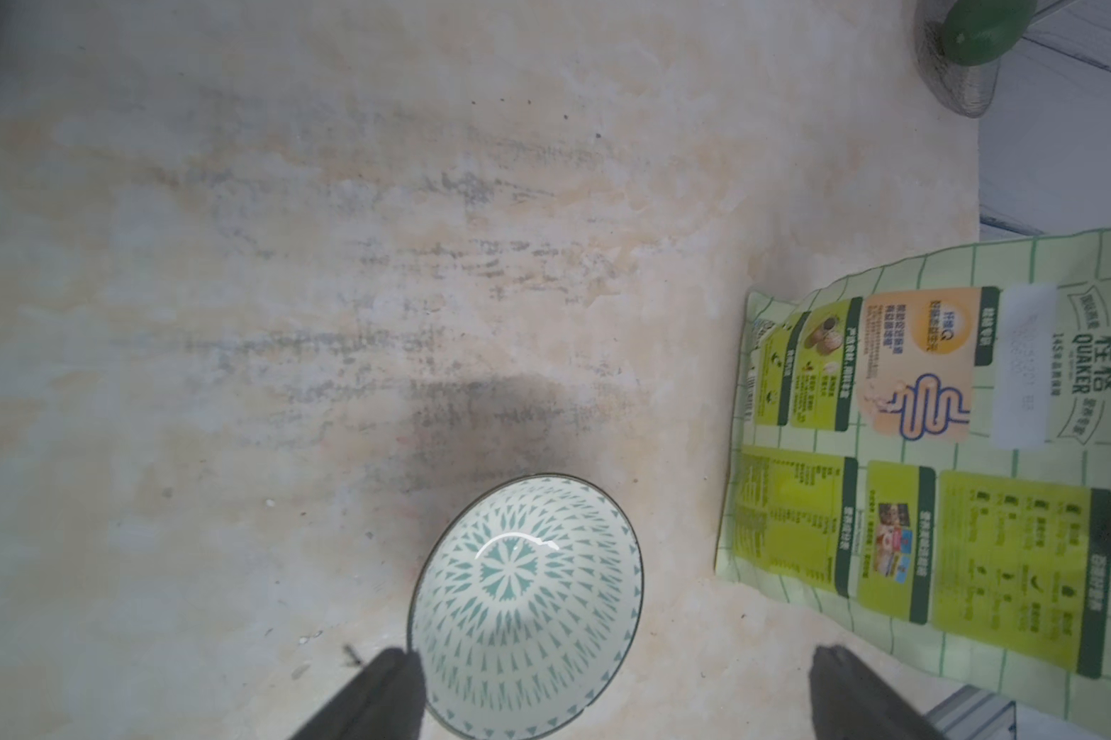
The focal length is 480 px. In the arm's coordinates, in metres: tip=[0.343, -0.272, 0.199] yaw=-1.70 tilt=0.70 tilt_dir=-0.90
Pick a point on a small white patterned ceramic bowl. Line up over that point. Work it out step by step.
Small white patterned ceramic bowl: pixel (525, 609)
Going straight down, the gripper lands at: (424, 493)
Offset right in the image ≈ 0.052 m
Offset up in the image ≈ -0.064 m
Image right, in the arm's axes = (cos(yaw), sin(yaw)) = (cos(-1.70), sin(-1.70)) = (-0.129, -0.992)
Image up, in the arm's axes = (-sin(yaw), cos(yaw)) = (0.992, -0.129)
Move = offset right · image right + offset up · image up = 0.052 · (-0.129, -0.992) + (-0.064) · (0.992, -0.129) = (-0.070, -0.043) m
Goal = tip + move = (0.343, -0.272) + (-0.070, -0.043) = (0.273, -0.315) m
Length of the move = √((-0.070)² + (-0.043)²) = 0.082 m
Lined up before moving (within 0.02 m)? 0.082 ≥ 0.02, so no
